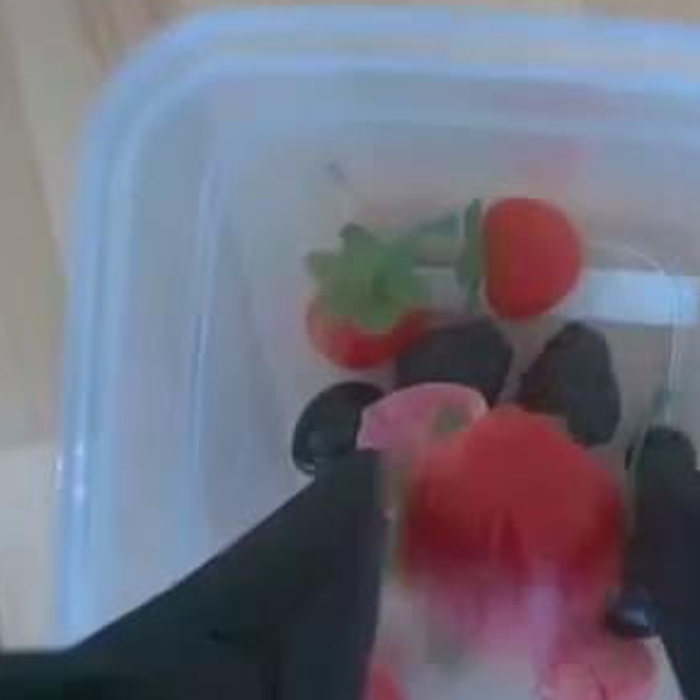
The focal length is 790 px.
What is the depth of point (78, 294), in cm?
20.1
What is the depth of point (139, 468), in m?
0.200
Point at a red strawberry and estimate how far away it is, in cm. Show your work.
Pixel: (534, 250)
Opposite edges: (529, 198), (535, 314)
Size in pixels = √((535 - 529)² + (314 - 198)²) = 116 px
True size ≈ 2.4 cm
Depth = focal length × true size / size in pixels = 790 × 2.4 / 116 = 16.3 cm
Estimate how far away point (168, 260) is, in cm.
19.7
